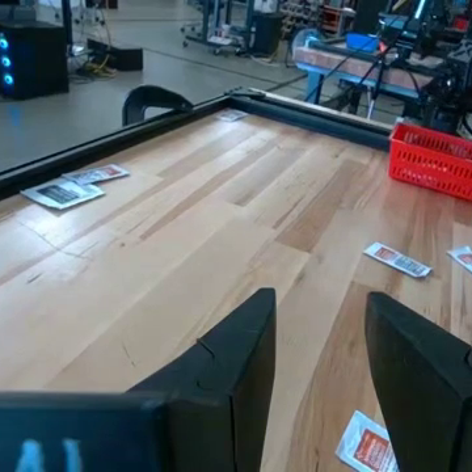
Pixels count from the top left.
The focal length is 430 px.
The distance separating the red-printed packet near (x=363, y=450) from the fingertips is 16.6 cm.
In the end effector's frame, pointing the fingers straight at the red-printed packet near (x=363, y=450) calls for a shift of 3.1 cm to the right and 13.8 cm down.
